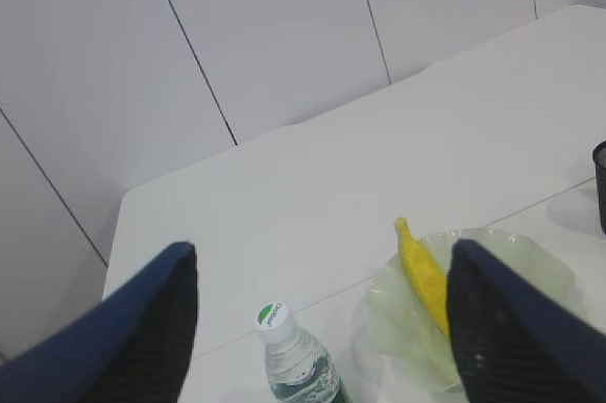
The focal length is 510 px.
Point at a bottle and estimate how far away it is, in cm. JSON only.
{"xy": [303, 377], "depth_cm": 43.5}
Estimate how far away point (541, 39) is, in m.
1.146
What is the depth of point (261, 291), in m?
0.730
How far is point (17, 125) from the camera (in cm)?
104.9
